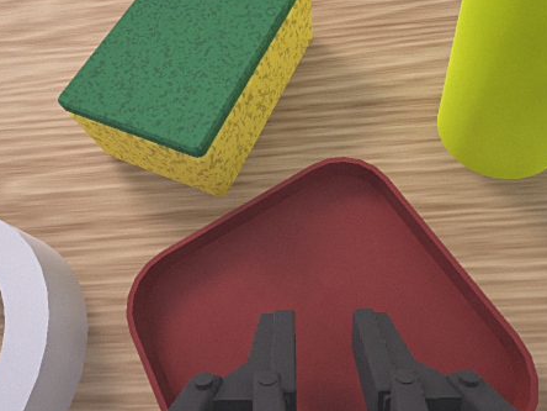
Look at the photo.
Input: Tell me how far into the scene the cup at 524,69 sits, measured from the camera.
a. 4 inches b. 3 inches
Output: a
Input: how far apart the sponge at 195,70 and the tray at 322,274
a. 2 inches b. 4 inches
Output: b
Input: Does the sponge at 195,70 fall at a range of less than 3 inches from the camera?
a. No b. Yes
Output: a
Input: From where this photo was taken, how far away is the tray at 322,274?
a. 4 inches b. 6 inches c. 3 inches
Output: b
